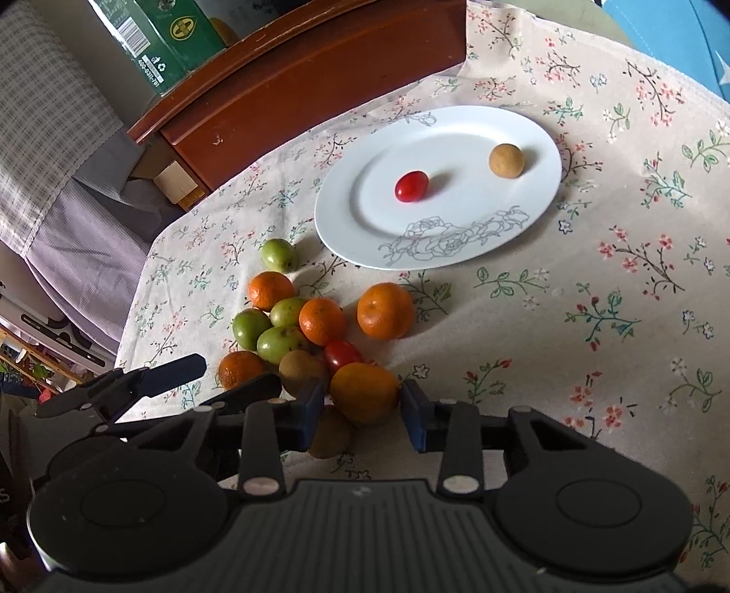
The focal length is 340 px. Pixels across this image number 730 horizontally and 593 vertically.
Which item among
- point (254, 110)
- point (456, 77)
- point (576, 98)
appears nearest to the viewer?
point (576, 98)

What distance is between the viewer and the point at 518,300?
17.5 centimetres

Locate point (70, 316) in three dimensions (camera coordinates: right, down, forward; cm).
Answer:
(-65.9, 2.3, 56.2)

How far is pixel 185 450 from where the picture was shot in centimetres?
6.3

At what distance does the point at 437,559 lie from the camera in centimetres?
3.9

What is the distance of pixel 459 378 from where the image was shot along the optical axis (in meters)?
0.167

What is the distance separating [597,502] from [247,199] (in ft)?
1.399

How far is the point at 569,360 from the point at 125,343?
1.449ft

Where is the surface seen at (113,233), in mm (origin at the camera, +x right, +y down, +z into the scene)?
(-463, -136, 502)

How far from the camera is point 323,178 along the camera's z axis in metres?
0.336

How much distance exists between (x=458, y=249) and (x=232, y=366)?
0.528 ft

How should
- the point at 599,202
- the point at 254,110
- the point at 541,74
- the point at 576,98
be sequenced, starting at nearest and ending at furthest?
the point at 599,202, the point at 576,98, the point at 541,74, the point at 254,110

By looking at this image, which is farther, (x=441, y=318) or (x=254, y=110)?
(x=254, y=110)

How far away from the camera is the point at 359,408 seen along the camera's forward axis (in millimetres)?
137

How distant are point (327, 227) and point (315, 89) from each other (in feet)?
0.734

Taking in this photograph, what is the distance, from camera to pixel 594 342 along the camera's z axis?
141mm

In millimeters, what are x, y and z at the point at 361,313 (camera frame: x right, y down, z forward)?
(0, 4, 194)

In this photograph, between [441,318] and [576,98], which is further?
[576,98]

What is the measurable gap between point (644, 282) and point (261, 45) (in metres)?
0.410

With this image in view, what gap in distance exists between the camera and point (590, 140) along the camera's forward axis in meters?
0.211

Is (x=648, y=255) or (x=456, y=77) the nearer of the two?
(x=648, y=255)

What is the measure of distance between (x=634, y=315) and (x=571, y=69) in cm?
22.3

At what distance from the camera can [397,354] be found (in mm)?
191
